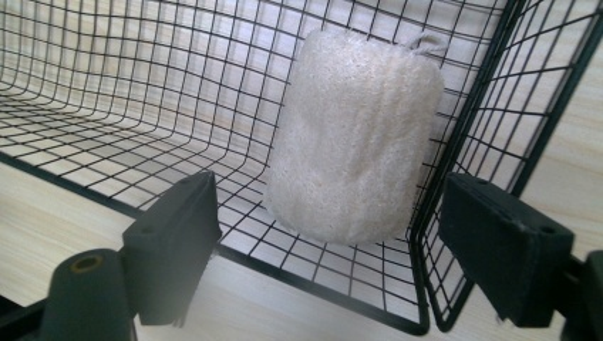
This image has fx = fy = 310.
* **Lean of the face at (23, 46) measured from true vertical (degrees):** 90
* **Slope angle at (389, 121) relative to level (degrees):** 25
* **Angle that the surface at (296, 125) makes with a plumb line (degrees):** 64
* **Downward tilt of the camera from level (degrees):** 70
